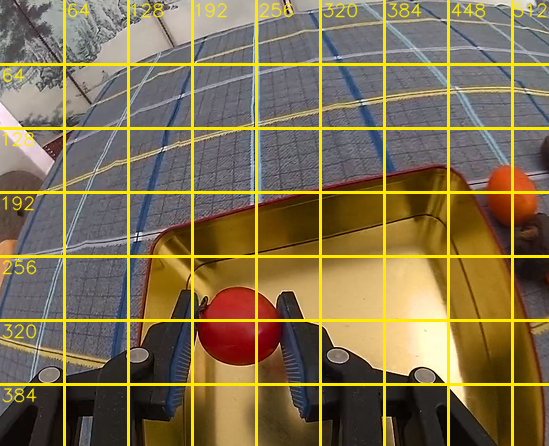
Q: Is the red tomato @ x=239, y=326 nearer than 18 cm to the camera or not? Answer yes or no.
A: Yes
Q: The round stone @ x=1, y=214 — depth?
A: Estimated at 96.7 cm.
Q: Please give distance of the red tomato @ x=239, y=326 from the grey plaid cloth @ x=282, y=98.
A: About 25.5 cm, straight-line.
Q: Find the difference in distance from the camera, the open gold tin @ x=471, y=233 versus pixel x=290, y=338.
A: Around 4.5 cm deeper.
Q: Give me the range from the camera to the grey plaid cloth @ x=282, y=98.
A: Roughly 28.9 cm.
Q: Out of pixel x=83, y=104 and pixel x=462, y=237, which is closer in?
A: It's pixel x=462, y=237.
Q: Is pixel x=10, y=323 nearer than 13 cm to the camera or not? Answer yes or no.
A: No
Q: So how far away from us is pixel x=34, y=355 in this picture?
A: Roughly 18.5 cm from the viewpoint.
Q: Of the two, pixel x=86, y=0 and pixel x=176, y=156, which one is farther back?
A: Pixel x=86, y=0 lies farther out.
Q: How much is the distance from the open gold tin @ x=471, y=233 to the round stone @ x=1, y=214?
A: 162.7 cm or so.
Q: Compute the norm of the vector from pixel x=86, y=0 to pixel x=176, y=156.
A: I'd say 103.5 cm.
